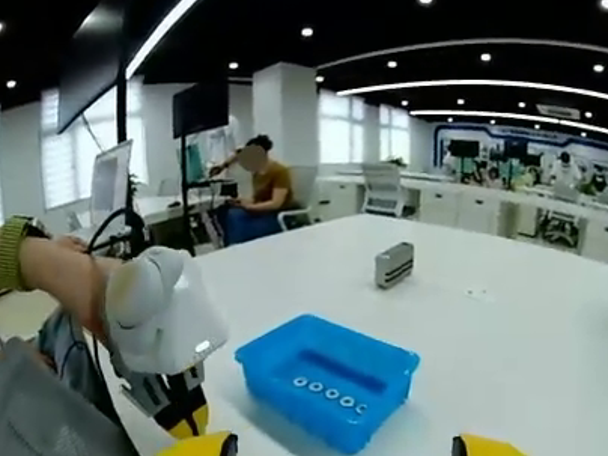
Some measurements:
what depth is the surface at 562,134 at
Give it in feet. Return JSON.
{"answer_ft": 13.5}
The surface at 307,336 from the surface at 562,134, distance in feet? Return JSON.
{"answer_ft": 20.1}
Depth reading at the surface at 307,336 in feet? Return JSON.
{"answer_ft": 1.3}
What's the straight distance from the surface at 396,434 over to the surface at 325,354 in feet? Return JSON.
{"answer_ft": 0.5}
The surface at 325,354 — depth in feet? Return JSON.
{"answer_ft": 1.2}
